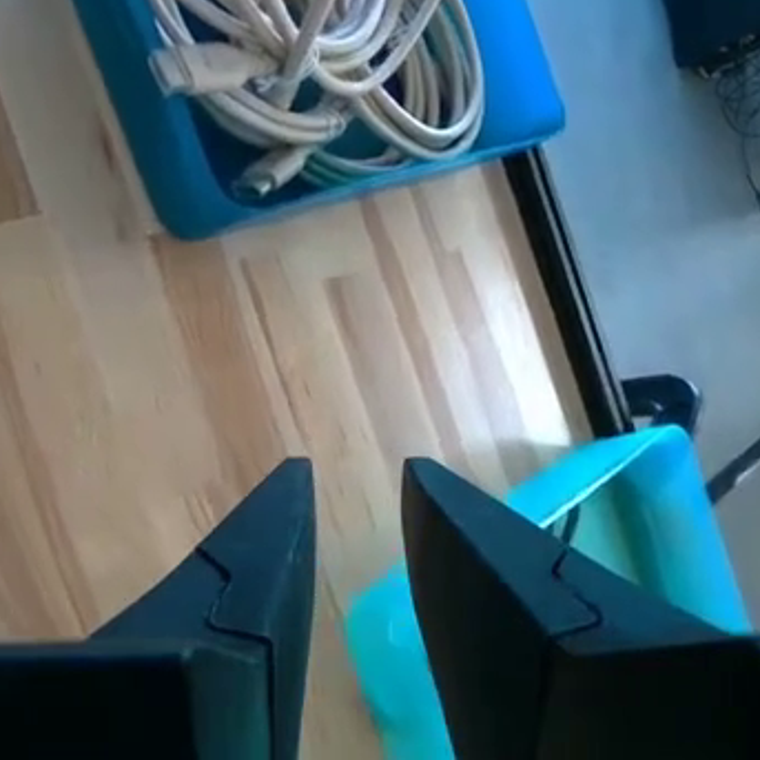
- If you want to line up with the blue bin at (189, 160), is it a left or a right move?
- Left.
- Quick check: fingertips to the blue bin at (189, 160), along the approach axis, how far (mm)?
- 215 millimeters.
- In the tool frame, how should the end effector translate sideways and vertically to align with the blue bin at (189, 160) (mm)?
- 57 millimeters left, then 29 millimeters up.
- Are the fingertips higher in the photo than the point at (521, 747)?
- Yes.
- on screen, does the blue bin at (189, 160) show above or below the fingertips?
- Above.
